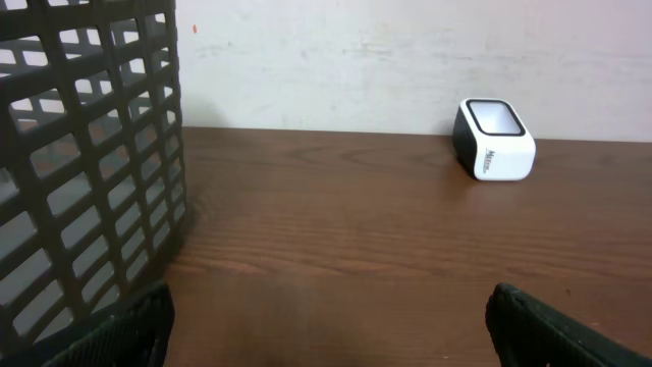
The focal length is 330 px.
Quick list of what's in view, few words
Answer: Dark lattice panel, white-and-black boxy device, wooden table, wall, gripper fingers
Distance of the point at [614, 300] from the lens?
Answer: about 307 mm
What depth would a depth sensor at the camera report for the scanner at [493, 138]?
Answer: about 444 mm
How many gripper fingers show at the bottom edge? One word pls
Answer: Two
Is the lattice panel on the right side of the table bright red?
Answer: No, the lattice panel is dark grey and it's on the left.
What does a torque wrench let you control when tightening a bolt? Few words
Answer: How much torque is applied
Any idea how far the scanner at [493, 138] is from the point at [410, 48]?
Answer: about 200 mm
